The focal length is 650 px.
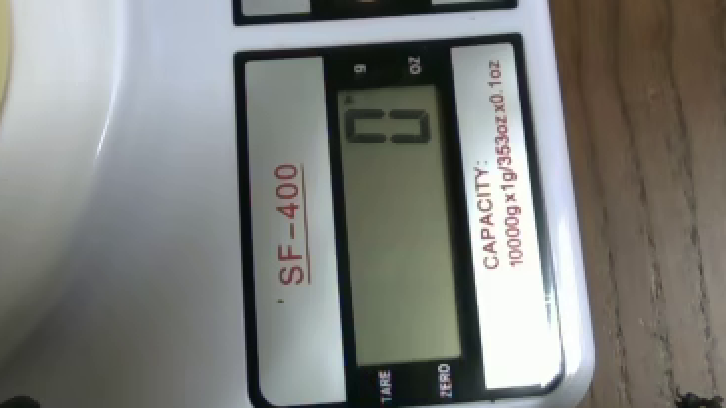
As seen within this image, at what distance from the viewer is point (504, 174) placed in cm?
12.2

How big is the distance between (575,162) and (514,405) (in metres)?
0.05

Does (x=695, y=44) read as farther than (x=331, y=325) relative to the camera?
Yes

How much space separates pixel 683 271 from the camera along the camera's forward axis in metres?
0.13

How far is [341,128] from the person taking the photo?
0.408 feet

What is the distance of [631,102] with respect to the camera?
0.450 ft

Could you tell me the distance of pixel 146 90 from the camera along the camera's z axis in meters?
0.13

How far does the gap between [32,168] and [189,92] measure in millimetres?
32

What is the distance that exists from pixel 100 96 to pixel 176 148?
1.6 cm

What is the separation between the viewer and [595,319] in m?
0.13

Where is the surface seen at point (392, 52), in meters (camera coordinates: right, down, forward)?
(0.006, -0.030, 0.128)

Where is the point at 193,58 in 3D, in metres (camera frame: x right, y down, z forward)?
(-0.033, -0.029, 0.128)

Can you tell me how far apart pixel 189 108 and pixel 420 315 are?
59mm

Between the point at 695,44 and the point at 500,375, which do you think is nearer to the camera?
the point at 500,375

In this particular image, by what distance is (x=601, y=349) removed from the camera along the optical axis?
0.422ft

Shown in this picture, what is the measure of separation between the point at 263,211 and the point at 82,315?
0.127 ft

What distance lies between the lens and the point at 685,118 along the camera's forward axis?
13.5 centimetres

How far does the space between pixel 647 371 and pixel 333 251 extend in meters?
0.07

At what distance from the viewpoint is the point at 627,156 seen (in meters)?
0.14

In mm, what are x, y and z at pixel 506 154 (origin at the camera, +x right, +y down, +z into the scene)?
(27, -9, 123)

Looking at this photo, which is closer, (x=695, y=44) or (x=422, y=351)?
(x=422, y=351)
